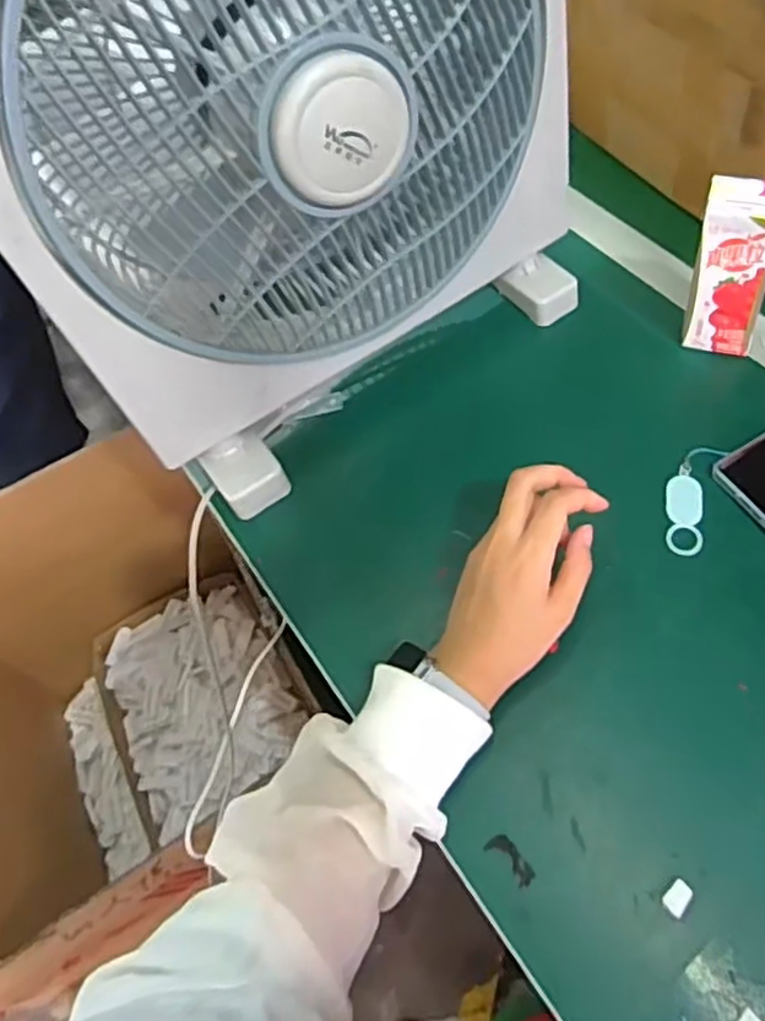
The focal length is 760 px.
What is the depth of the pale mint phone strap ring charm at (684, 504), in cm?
52.8
